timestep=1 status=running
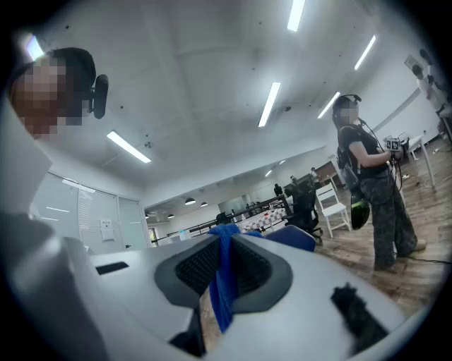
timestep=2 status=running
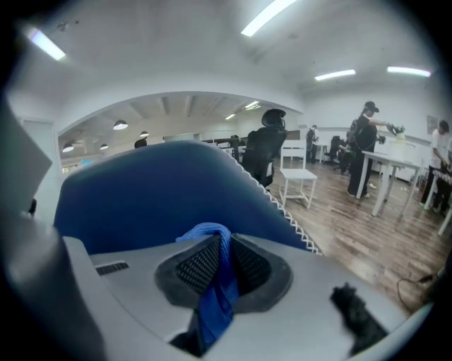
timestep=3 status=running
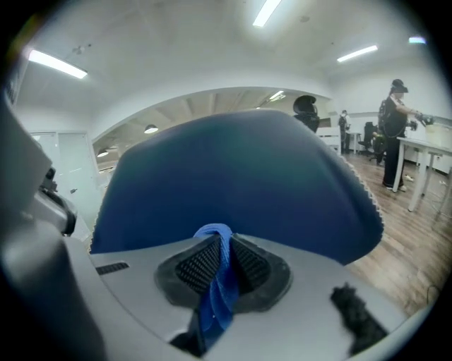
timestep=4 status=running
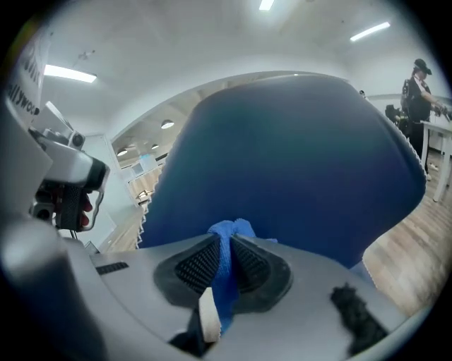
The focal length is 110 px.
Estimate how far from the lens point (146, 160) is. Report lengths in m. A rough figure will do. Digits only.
1.6

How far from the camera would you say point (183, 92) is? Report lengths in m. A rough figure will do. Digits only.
1.8

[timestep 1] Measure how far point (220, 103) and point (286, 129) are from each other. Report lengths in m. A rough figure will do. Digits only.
3.2

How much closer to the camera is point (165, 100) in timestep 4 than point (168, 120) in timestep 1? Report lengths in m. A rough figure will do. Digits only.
0.5

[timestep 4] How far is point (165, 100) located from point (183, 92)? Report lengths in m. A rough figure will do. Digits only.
0.4

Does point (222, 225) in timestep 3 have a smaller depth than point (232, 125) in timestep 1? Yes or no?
Yes.

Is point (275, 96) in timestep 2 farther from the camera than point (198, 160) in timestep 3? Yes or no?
Yes.

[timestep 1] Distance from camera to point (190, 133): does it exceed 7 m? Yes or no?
No.

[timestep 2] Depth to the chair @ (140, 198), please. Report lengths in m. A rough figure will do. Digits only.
0.1

